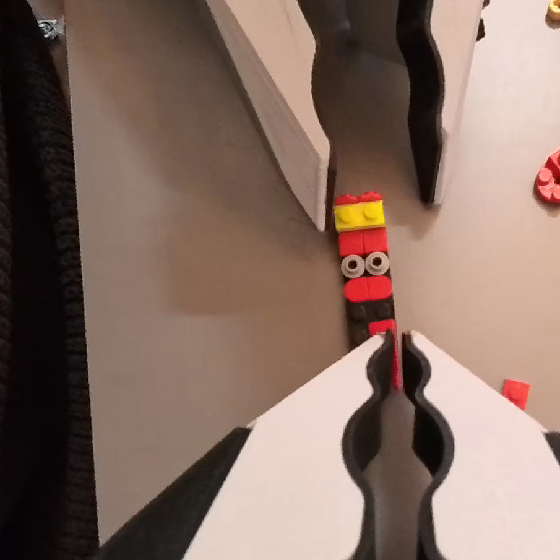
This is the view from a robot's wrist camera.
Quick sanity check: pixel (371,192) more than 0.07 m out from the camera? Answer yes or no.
Yes

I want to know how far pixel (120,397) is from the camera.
Pixel (120,397) sits 0.183 m from the camera.

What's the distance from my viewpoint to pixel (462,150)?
Pixel (462,150) sits 0.177 m from the camera.

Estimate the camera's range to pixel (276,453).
The scene depth at pixel (276,453) is 0.088 m.

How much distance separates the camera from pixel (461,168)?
The photo places pixel (461,168) at a depth of 0.176 m.

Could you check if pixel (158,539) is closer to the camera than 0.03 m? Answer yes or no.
No

